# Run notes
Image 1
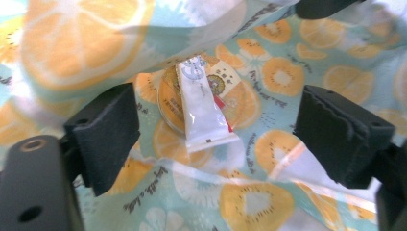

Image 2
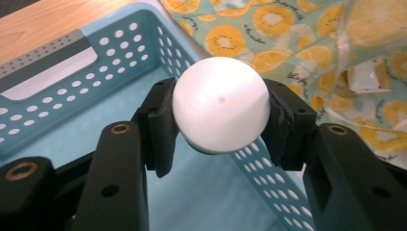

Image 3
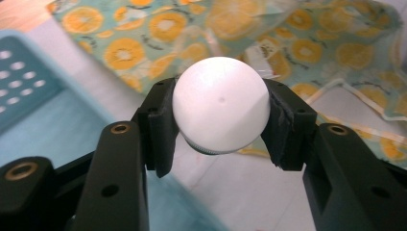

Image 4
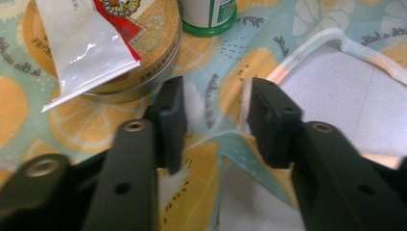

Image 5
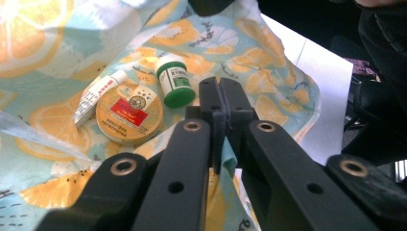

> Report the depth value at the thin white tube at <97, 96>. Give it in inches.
About 8.4 inches
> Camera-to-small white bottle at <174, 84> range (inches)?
About 9.2 inches
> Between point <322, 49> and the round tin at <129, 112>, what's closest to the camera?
The round tin at <129, 112>
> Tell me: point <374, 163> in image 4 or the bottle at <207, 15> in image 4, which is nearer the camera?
Point <374, 163> in image 4
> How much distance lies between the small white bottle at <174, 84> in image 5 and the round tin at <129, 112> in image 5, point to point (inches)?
About 2.2 inches
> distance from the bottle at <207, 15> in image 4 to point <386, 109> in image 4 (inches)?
About 4.3 inches
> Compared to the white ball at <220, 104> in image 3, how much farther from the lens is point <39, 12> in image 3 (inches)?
About 9.1 inches
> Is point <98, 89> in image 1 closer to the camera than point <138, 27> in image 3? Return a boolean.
True
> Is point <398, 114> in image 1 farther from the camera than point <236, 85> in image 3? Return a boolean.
True
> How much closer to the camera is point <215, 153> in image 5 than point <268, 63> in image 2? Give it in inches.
5.5 inches
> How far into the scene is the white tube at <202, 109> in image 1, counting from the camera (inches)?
About 5.6 inches
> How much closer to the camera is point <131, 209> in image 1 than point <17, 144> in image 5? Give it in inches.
1.9 inches
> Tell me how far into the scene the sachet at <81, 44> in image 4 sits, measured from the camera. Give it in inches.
About 2.9 inches
